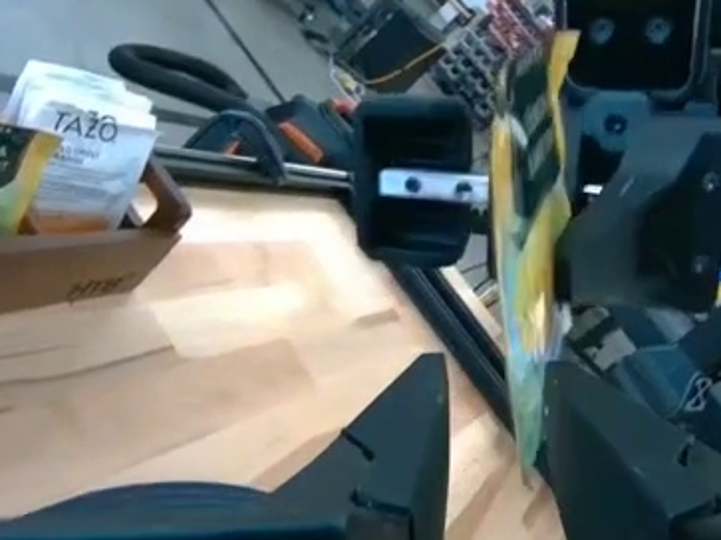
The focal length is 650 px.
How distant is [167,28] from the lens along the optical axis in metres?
2.85

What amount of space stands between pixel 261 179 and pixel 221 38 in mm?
2930

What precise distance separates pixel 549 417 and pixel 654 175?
100 mm

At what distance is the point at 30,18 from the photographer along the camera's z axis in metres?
2.16

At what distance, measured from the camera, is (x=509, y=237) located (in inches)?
4.80

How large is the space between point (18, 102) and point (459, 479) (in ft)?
1.26

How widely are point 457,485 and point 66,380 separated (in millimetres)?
297

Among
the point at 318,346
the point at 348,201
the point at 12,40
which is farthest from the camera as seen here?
the point at 12,40

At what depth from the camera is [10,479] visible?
10.77 inches

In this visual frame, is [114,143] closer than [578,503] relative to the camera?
No

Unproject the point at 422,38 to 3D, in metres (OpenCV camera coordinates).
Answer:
(0.401, -1.471, 4.080)

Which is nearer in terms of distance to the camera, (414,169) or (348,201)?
(414,169)

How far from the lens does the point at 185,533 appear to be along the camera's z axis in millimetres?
37

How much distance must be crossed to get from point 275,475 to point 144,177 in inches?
7.11

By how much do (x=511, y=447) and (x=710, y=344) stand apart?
0.682 feet

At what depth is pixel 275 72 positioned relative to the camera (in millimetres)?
3329

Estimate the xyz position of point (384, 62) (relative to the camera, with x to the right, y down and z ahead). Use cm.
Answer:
(16.5, -133.5, 416.2)

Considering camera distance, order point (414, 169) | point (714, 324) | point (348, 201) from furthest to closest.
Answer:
point (348, 201)
point (714, 324)
point (414, 169)

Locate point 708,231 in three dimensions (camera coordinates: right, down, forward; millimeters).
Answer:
(100, -11, 174)

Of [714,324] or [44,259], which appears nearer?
[44,259]

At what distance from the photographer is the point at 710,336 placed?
1.788 ft

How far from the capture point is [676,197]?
0.17 meters

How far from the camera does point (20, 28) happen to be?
6.850 ft
